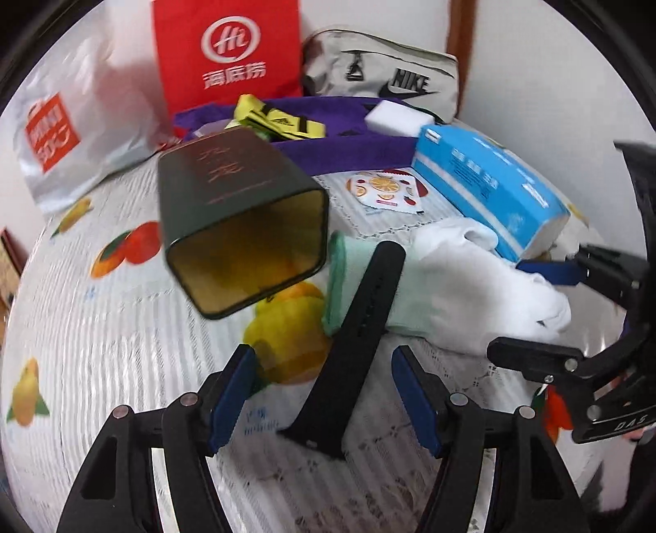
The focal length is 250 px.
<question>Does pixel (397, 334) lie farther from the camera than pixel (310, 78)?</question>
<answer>Nope</answer>
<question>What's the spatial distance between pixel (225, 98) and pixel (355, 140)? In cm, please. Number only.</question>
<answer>25</answer>
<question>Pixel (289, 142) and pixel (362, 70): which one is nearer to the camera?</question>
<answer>pixel (289, 142)</answer>
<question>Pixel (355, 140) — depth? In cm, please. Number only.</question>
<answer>21</answer>
